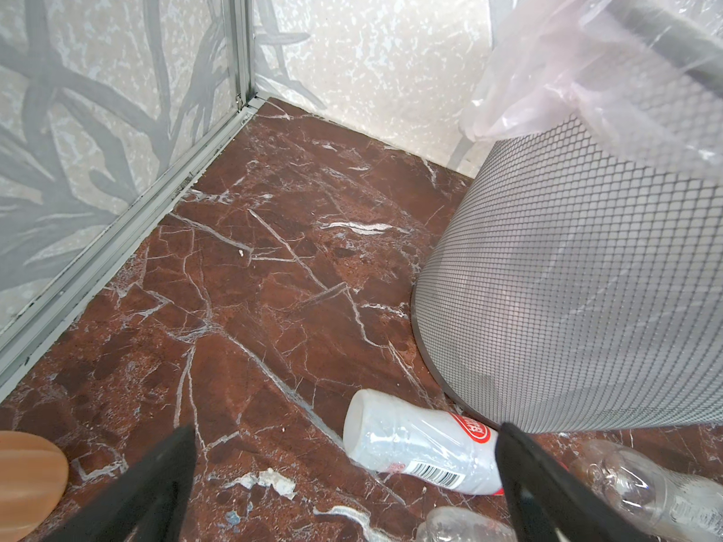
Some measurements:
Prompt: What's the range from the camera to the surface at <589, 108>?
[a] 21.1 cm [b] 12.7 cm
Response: b

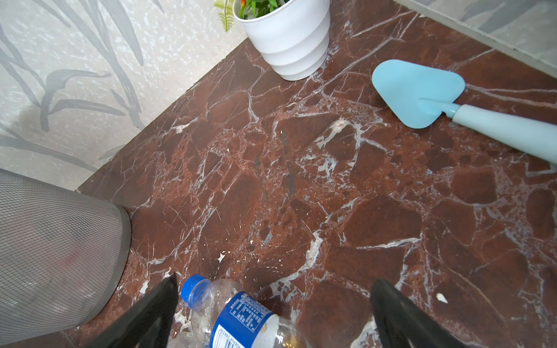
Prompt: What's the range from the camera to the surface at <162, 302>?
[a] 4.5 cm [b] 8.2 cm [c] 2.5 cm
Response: b

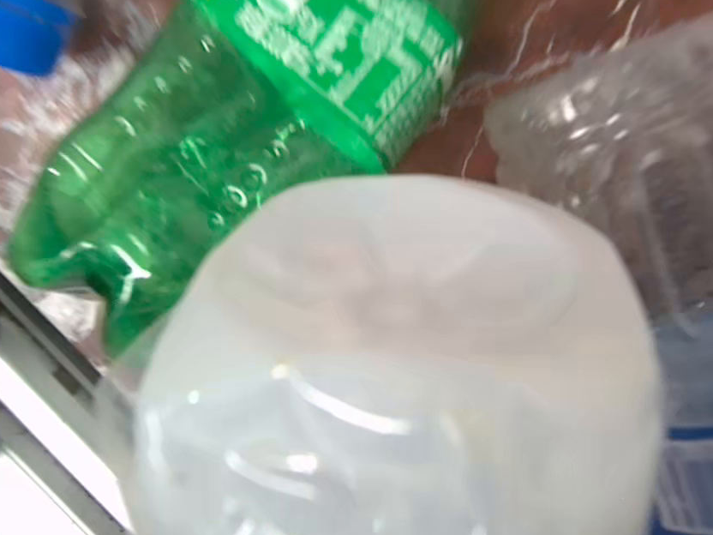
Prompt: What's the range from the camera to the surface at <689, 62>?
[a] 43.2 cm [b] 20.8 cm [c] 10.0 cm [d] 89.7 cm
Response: c

